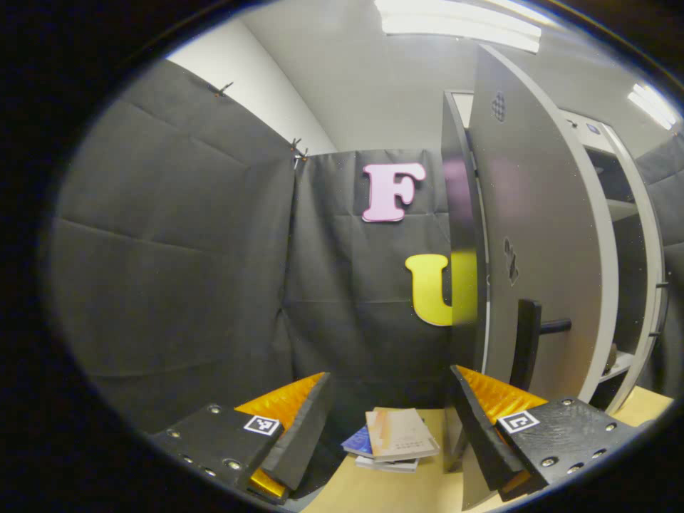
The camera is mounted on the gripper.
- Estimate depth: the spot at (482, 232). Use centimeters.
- 30.7cm
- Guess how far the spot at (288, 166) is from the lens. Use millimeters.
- 1072mm
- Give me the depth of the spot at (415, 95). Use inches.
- 58.0in
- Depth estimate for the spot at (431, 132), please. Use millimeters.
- 1980mm
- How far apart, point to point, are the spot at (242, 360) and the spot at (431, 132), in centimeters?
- 265.4cm
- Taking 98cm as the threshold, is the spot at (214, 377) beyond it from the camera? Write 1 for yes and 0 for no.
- 0
